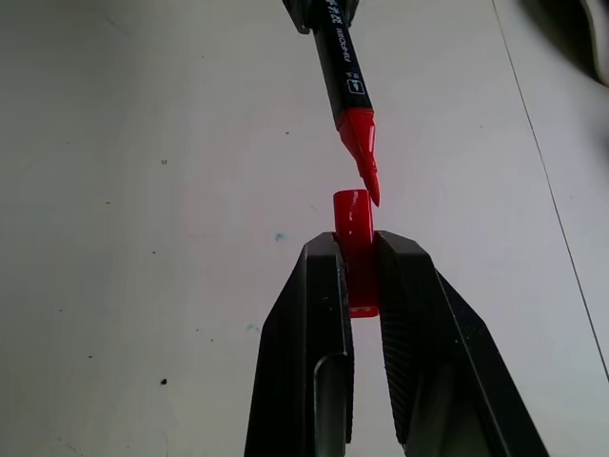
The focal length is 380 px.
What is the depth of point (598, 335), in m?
0.199
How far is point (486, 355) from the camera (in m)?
0.061
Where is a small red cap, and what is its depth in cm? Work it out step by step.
Position in the image: (354, 234)
Opposite edges: (351, 189), (361, 316)
Size in pixels = sqrt((361 - 351)^2 + (316 - 189)^2) = 127 px
Actual size ≈ 3.3 cm
Depth = focal length * actual size / size in pixels = 380 * 3.3 / 127 = 9.9 cm
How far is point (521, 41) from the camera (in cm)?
30.6
